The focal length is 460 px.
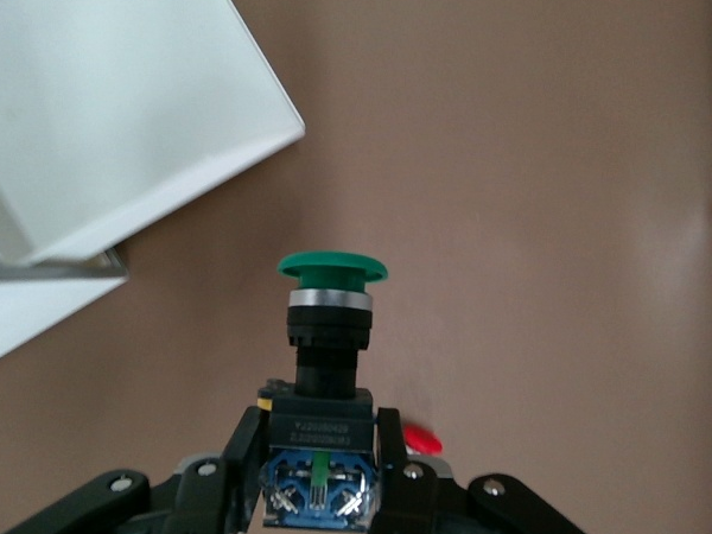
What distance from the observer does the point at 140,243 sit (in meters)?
0.43

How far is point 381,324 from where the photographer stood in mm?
432

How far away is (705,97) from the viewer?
439 millimetres

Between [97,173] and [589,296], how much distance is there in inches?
17.39

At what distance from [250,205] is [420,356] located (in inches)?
8.40

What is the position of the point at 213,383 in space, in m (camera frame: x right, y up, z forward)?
(-0.134, -0.110, 0.430)

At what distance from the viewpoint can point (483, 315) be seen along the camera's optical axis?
0.43 metres

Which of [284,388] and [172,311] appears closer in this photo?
[284,388]

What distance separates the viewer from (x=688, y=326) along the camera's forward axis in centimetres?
43.6

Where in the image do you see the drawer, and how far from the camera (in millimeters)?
(115,100), 355 millimeters

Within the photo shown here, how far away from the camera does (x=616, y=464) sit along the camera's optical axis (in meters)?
0.43

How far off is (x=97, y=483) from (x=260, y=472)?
5.0cm

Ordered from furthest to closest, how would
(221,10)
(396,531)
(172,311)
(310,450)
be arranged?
(172,311) → (221,10) → (310,450) → (396,531)

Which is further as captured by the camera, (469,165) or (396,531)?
(469,165)

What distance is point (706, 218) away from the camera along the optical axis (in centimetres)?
43.7

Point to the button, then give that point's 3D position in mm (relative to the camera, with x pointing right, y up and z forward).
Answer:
[329,326], at (-9, -19, 146)

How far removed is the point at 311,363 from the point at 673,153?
17.82 inches

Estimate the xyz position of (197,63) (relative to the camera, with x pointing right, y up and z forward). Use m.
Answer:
(-0.123, 0.158, 0.355)

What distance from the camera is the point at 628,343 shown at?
1.428 ft
